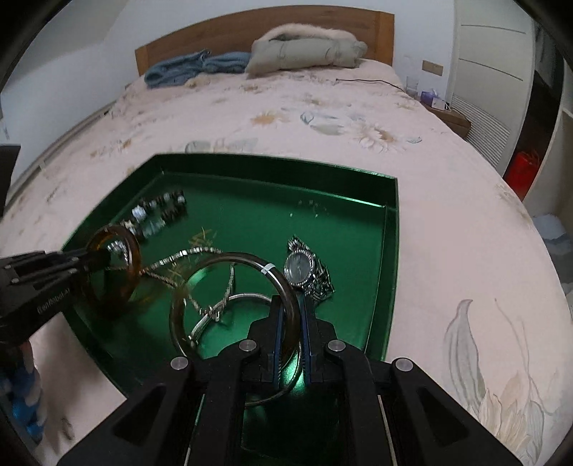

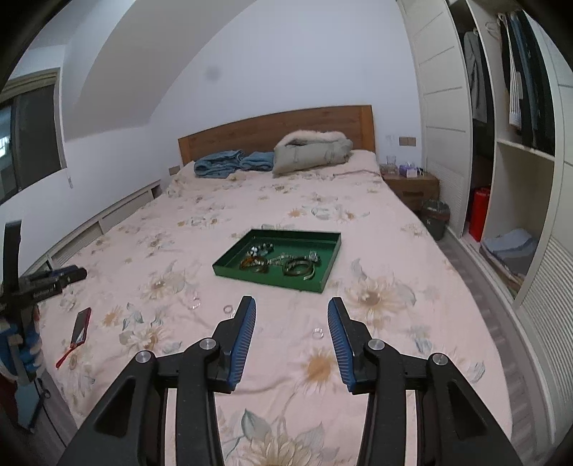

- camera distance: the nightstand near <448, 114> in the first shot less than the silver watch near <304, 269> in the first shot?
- No.
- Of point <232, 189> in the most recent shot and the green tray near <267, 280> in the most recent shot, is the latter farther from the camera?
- No.
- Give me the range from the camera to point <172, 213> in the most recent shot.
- Roughly 117.9 centimeters.
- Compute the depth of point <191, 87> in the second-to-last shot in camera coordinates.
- 87.2 centimeters, roughly.
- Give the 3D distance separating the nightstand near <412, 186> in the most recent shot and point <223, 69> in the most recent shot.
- Around 197.8 centimeters.
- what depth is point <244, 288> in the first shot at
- Its depth is about 14.7 centimeters.
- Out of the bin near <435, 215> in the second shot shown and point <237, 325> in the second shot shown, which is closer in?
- Point <237, 325> in the second shot shown is nearer.
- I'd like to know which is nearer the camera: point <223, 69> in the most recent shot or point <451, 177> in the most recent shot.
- Point <451, 177> in the most recent shot is nearer the lens.
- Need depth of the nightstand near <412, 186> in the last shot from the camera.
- Maybe 145.9 centimeters.
